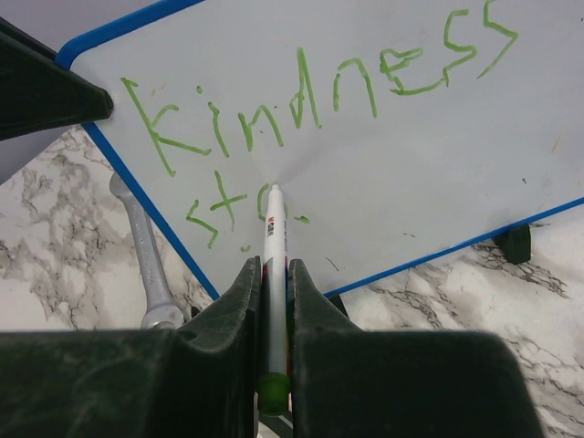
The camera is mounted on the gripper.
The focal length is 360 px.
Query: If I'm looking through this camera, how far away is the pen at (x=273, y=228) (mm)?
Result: 164 mm.
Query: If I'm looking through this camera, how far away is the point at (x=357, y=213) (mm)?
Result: 223 mm.
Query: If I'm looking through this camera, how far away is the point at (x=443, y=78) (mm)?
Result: 183 mm.
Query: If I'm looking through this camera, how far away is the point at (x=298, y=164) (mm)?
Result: 197 mm.
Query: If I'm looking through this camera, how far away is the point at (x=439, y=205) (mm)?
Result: 232 mm.
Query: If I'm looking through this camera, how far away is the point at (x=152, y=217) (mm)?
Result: 203 mm.
